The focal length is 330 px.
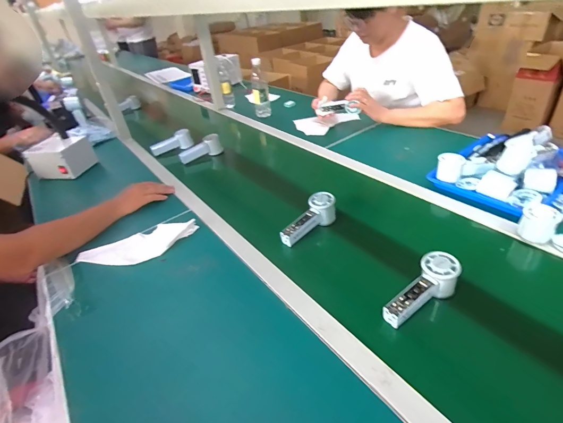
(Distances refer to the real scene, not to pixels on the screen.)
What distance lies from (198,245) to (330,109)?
781mm

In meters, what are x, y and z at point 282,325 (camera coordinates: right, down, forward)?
(0.002, 0.237, 0.687)

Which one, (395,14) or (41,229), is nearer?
(41,229)

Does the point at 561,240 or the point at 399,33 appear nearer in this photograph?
the point at 561,240

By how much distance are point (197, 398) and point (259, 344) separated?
149 millimetres

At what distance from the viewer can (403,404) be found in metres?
0.433

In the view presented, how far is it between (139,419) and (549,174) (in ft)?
3.181

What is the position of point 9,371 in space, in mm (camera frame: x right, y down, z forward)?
(-623, 366, 759)

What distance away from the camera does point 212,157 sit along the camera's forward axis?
1153 millimetres

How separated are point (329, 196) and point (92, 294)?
0.529 m

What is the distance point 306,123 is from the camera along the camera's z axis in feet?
4.180

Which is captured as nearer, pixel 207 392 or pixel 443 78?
pixel 207 392

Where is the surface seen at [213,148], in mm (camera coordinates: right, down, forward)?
(-233, -217, 1139)

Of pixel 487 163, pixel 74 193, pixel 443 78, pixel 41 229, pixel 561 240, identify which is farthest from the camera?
pixel 443 78

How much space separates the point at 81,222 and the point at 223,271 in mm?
360

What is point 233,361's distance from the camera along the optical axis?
657 mm

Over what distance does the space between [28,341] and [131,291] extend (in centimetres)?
33.1

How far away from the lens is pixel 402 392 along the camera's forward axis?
17.35 inches

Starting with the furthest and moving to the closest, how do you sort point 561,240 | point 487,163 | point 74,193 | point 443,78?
point 443,78
point 74,193
point 487,163
point 561,240

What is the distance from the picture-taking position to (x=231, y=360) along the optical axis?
0.658 metres

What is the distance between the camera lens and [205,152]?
1125 millimetres

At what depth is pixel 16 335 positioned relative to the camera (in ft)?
2.494

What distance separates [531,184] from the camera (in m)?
0.740
